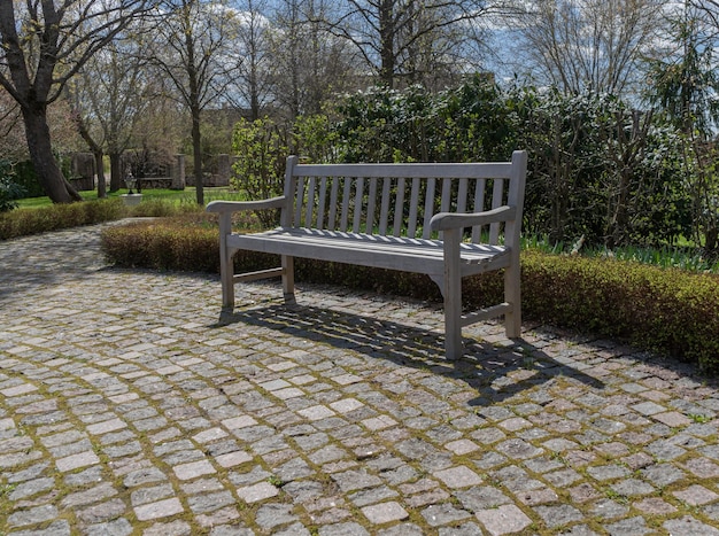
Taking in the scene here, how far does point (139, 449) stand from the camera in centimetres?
314

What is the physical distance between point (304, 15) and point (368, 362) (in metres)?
14.7

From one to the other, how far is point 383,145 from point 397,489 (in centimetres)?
615

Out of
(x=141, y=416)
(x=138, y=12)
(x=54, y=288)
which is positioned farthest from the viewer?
(x=138, y=12)

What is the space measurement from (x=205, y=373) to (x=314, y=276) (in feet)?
9.01

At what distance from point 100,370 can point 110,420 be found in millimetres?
895

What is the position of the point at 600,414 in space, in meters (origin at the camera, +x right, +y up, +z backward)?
(1.14, -0.70, -3.41)

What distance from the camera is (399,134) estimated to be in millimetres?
8375

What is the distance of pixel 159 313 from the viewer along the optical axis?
5785 millimetres

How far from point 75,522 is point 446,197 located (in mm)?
3182

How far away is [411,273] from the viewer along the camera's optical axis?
19.3 feet

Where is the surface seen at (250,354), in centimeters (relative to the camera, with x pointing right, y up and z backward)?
(-69, -55, -454)

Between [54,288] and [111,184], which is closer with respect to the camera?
[54,288]

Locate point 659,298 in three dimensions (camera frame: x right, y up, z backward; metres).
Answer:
(1.76, -0.18, -4.21)

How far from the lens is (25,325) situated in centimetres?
557

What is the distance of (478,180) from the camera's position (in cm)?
479

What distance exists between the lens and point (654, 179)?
6.84 m

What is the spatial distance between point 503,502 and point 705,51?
13.4m

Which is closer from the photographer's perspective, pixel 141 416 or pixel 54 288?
pixel 141 416

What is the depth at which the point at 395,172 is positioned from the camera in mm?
5223

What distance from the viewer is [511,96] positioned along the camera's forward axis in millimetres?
7609

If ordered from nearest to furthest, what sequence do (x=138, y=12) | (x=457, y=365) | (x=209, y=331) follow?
(x=457, y=365)
(x=209, y=331)
(x=138, y=12)

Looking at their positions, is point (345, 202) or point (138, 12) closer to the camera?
point (345, 202)
